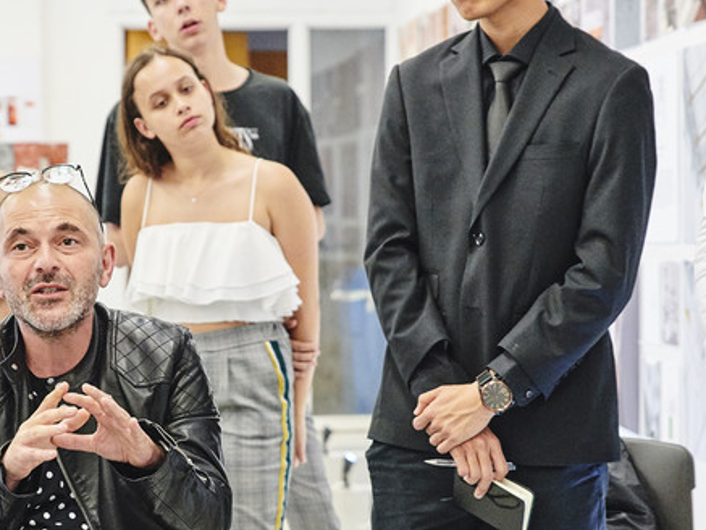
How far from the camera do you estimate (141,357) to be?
95.6 inches

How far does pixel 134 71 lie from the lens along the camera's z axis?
3.26 metres

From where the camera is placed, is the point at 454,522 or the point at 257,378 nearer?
the point at 454,522

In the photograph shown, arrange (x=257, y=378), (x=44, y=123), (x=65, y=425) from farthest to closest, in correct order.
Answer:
(x=44, y=123)
(x=257, y=378)
(x=65, y=425)

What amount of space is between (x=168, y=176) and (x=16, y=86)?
18.0 feet

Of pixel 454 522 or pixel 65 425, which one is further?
pixel 454 522

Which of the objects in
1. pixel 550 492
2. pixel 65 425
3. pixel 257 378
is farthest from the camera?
pixel 257 378

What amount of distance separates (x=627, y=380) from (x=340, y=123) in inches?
191

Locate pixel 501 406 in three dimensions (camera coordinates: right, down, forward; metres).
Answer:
(0.25, 0.24, 2.42)

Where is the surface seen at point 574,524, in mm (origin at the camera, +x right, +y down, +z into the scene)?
(385, 452, 2480)

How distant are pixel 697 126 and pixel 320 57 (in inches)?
209

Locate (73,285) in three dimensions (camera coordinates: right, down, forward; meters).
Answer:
(-0.48, 0.03, 2.40)

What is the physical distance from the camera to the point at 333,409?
909 cm

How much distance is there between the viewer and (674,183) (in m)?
4.11

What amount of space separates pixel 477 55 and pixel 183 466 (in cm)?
93

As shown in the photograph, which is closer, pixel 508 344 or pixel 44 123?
pixel 508 344

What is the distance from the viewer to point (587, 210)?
2500 millimetres

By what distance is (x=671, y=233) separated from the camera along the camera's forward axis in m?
4.14

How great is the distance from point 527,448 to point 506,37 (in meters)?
0.74

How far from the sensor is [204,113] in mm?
3217

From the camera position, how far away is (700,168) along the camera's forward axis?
12.9ft

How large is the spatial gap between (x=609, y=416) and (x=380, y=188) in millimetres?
589

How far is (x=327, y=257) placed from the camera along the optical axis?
30.2 feet
